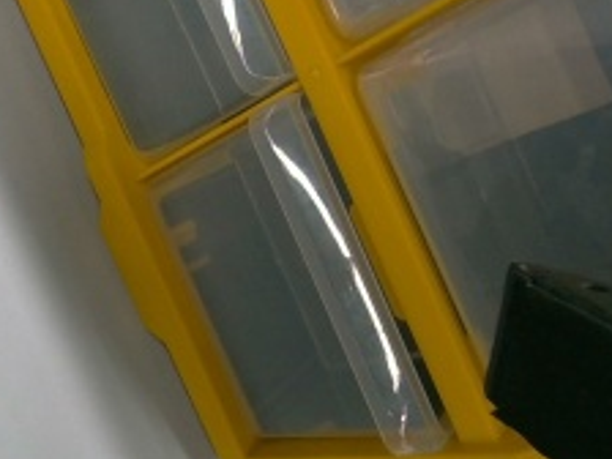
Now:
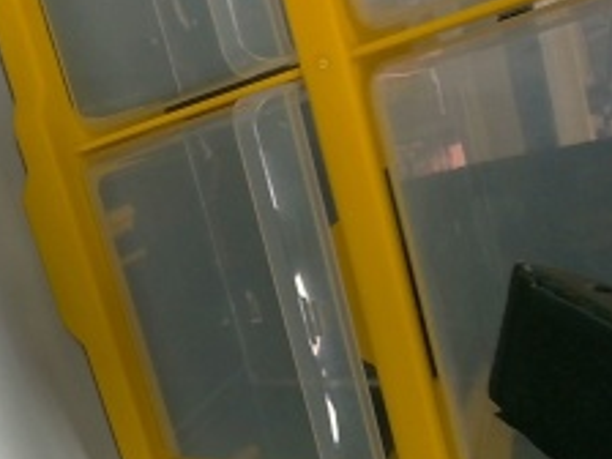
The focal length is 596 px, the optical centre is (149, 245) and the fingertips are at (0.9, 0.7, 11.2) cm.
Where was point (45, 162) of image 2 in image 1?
[112, 192]
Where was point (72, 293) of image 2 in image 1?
[151, 300]
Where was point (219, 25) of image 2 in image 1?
[229, 59]
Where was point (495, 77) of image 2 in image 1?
[462, 60]
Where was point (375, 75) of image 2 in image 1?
[360, 76]
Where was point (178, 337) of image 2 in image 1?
[245, 327]
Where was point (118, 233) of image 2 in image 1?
[183, 244]
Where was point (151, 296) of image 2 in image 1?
[217, 295]
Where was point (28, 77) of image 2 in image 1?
[91, 124]
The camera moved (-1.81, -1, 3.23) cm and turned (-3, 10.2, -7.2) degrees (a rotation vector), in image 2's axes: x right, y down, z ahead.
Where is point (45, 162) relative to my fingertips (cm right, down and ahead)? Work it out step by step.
Match in image 1: (112, 192)
Lens distortion: small
Without the rotation = (112, 192) rotated by (3, -10.2, 7.2) degrees = (12, 147)
Shift in x = 12 - 45 = -33 px
Pixels from centre = 12 - 149 = -137 px
Depth = (focal length · move right - pixels from centre · move ahead) / shift = (596 · (-1.81) - (-137) · 3.23) / (-33) = (-1078.76 - (-442.51)) / (-33) = -636.25 / (-33) = 19.3 cm
Right of the camera = (x - centre x) · depth / focal length = (45 - 149) · 19.3 / 596 = -3.4 cm
Down from the camera = (y - centre y) · depth / focal length = (162 - 245) · 19.3 / 596 = -2.7 cm
Offset = (right, down, depth) - fingertips = (-3.4, -2.7, 19.3) - (0.9, 0.7, 11.2) = (-4.3, -3.4, 8.1) cm
Would the fingertips close on that exact spot? no
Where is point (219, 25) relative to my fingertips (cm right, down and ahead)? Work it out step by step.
Match in image 1: (229, 59)
Lens distortion: small
Without the rotation = (229, 59) rotated by (3, -10.2, 7.2) degrees = (148, 32)
Shift in x = 148 - 219 = -71 px
Pixels from centre = 148 - 149 = -1 px
Depth = (focal length · move right - pixels from centre · move ahead) / shift = (596 · (-1.81) - (-1) · 3.23) / (-71) = (-1078.76 - (-3.23)) / (-71) = -1075.53 / (-71) = 15.1 cm
Right of the camera = (x - centre x) · depth / focal length = (219 - 149) · 15.1 / 596 = 1.8 cm
Down from the camera = (y - centre y) · depth / focal length = (25 - 245) · 15.1 / 596 = -5.6 cm
Offset = (right, down, depth) - fingertips = (1.8, -5.6, 15.1) - (0.9, 0.7, 11.2) = (0.9, -6.3, 3.9) cm
Would the fingertips close on that exact spot? no
